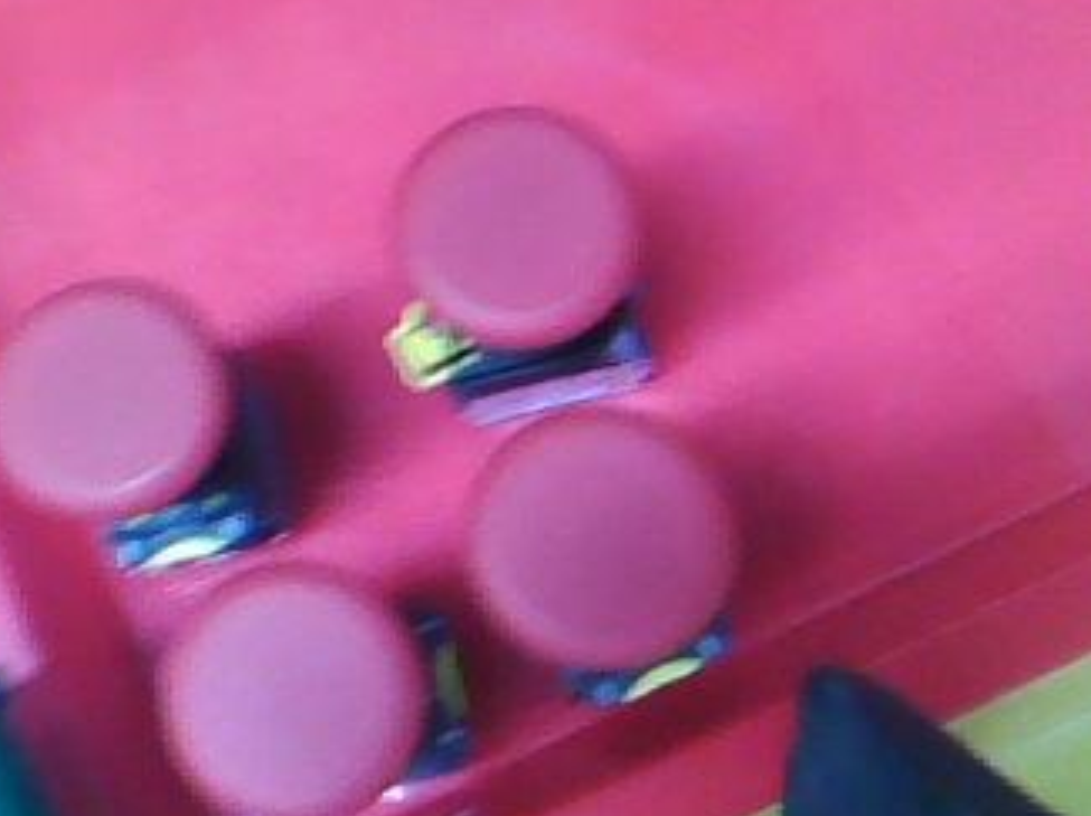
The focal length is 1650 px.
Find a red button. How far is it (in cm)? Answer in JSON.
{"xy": [602, 518], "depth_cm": 23.7}
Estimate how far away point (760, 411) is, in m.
0.313
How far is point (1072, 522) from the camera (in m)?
0.290
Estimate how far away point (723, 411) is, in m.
0.314
